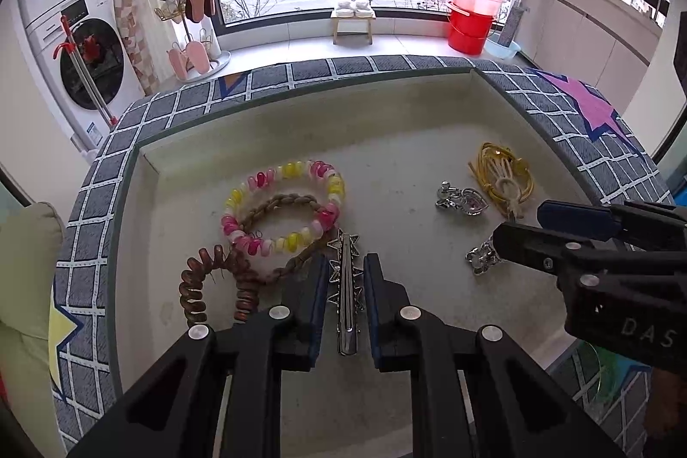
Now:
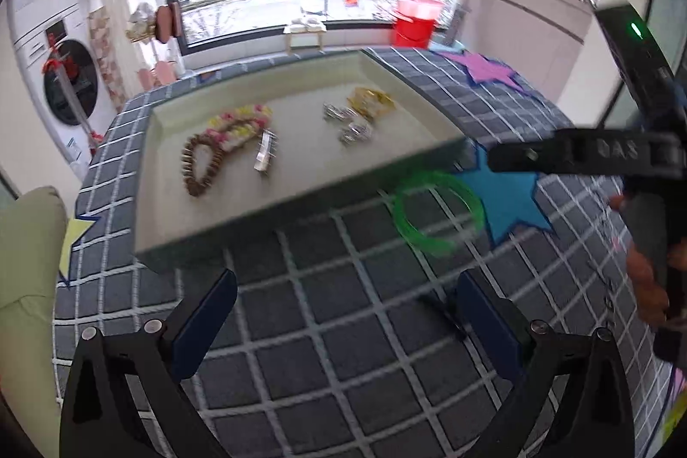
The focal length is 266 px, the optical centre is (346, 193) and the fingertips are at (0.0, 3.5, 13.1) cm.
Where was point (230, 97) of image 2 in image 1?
[268, 132]
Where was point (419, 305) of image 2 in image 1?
out of view
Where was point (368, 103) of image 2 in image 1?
[499, 176]
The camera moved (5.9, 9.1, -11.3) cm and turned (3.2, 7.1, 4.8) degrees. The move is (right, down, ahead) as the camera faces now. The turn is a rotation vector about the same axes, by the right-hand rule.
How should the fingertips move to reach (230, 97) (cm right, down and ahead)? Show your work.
In image 1: (268, 132)
Lens distortion: too large to triangulate
Depth ≈ 28.6 cm
Right of the camera ≈ -14.1 cm
Down from the camera ≈ -11.7 cm
From the fingertips = (right, down, depth) − fingertips = (-14.1, -11.7, 28.6) − (0.0, 3.5, 13.1) = (-14.1, -15.2, 15.5) cm
Between the fingers? no
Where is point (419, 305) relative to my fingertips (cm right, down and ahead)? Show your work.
In image 1: out of view, so can't triangulate
Depth ≈ 16.0 cm
Right of the camera ≈ 4.8 cm
Down from the camera ≈ 7.3 cm
From the fingertips = (right, down, depth) − fingertips = (4.8, 7.3, 16.0) − (0.0, 3.5, 13.1) = (4.8, 3.8, 2.9) cm
Between the fingers? no
